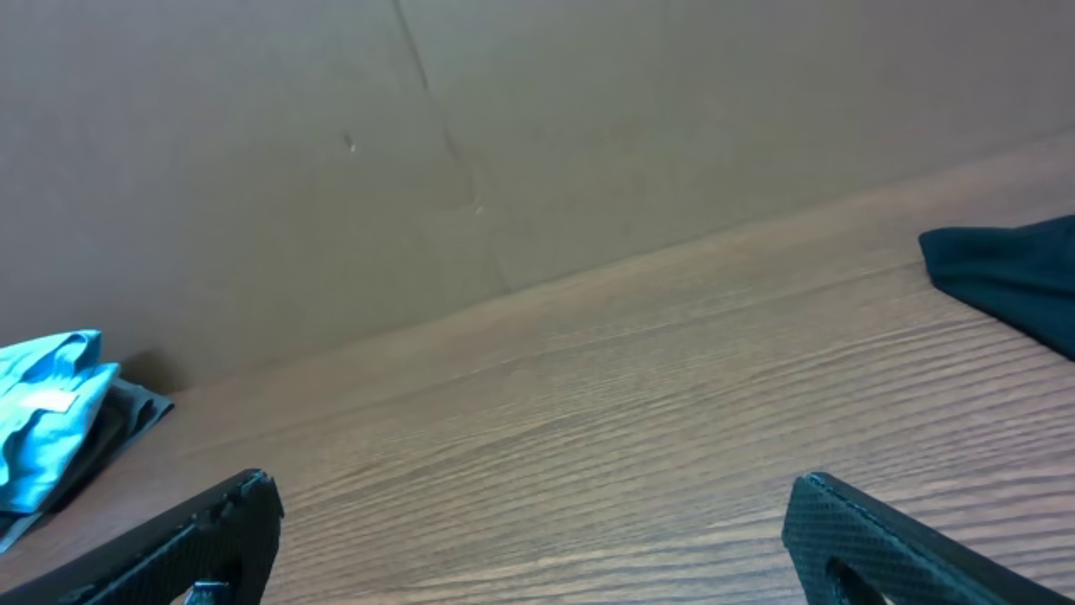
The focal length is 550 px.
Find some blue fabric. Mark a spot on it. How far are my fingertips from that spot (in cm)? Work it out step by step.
Where the fingertips would meet: at (531, 500), depth: about 9.5 cm
Blue fabric: at (46, 363), depth: about 59.3 cm
Forward = object depth - fingertip depth = 59.3 - 9.5 = 49.8 cm
Right of the fingertips: about -53.5 cm
Down from the fingertips: about 3.5 cm
Distance = sqrt(forward^2 + right^2 + down^2) = sqrt(49.8^2 + (-53.5)^2 + 3.5^2) = 73.2 cm
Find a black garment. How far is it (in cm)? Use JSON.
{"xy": [998, 268], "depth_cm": 36.5}
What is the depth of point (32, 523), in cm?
54.3
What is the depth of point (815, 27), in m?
0.511
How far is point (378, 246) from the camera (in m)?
0.625
